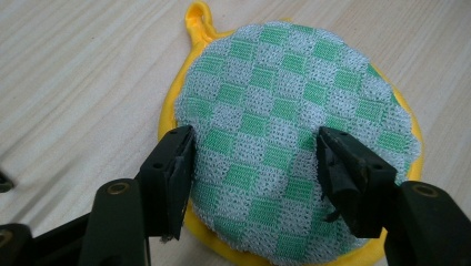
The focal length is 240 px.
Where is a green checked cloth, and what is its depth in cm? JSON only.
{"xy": [279, 80], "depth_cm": 10.6}
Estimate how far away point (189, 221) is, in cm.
10.5
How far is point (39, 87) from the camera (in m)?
0.129
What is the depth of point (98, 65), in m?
0.134
